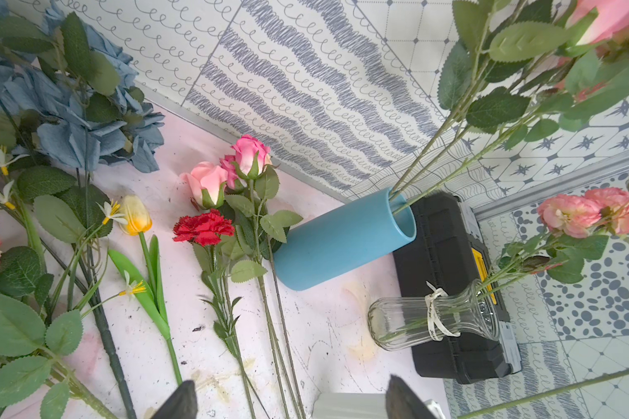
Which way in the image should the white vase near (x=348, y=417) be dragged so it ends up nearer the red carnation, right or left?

left

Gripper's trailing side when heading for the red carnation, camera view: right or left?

right

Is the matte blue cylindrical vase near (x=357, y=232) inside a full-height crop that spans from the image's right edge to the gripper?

yes

